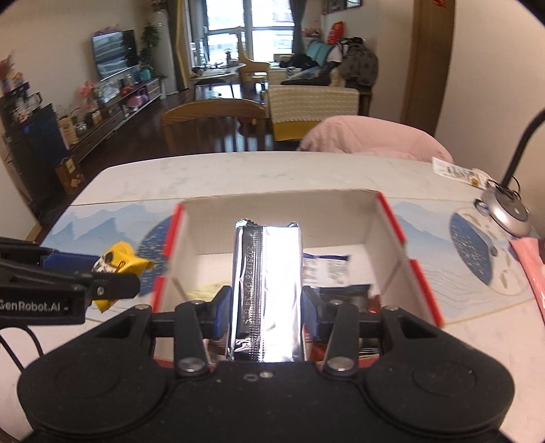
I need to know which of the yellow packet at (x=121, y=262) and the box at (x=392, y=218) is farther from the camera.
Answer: the box
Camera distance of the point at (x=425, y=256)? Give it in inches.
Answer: 14.8 in
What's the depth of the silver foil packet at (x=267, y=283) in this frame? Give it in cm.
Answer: 14.1 cm
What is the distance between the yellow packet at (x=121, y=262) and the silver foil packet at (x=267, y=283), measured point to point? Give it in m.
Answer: 0.109 m
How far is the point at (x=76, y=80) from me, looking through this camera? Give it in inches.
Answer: 78.9 in
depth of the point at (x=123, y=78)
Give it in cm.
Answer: 290.9 cm
